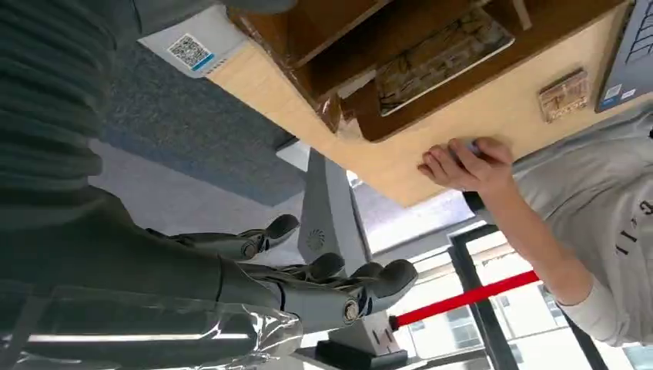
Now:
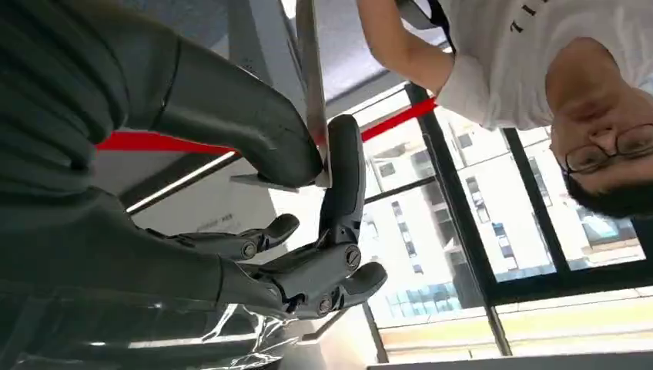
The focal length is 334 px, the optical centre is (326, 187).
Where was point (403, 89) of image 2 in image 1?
[446, 251]
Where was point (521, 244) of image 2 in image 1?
out of view
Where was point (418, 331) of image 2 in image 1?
out of view
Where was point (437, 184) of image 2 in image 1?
[486, 357]
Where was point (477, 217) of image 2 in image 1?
out of view
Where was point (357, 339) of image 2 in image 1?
out of view
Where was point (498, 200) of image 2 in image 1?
out of view
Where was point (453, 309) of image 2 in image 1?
out of view
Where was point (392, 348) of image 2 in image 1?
out of view
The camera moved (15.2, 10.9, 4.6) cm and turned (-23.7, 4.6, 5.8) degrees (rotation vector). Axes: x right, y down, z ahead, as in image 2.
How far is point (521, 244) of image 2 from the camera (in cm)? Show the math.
Match in image 1: out of view, so can't triangulate
Estimated depth ≈ 304.9 cm
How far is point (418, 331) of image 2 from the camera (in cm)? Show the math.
Match in image 1: out of view, so can't triangulate
Estimated depth ≈ 373.6 cm
